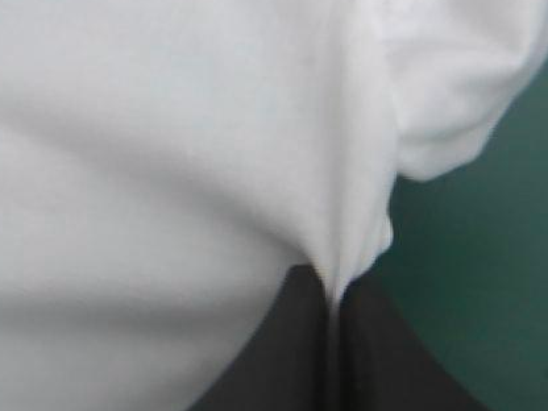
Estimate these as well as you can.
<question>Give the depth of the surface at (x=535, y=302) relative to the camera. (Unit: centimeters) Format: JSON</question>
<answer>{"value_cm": 20.2}</answer>
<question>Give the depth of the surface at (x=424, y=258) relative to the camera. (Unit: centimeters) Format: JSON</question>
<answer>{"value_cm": 20.4}</answer>
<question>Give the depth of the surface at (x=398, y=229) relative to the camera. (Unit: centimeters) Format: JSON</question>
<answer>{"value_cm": 20.4}</answer>
